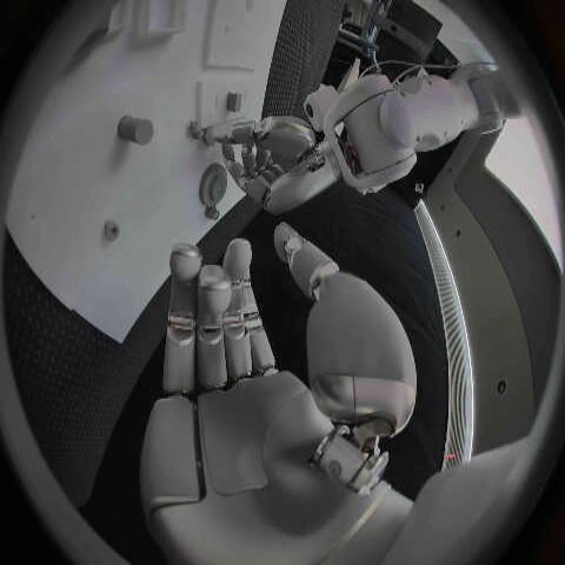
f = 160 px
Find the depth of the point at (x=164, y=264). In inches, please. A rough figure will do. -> Looks like 8in.
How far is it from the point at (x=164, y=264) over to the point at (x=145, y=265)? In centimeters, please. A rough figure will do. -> That's roughly 4cm.
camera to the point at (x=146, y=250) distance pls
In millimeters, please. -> About 156mm from the camera.
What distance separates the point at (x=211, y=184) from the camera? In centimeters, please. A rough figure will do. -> 21cm.
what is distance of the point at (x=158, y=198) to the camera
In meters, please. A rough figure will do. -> About 0.14m from the camera.
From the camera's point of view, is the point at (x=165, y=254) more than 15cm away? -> Yes
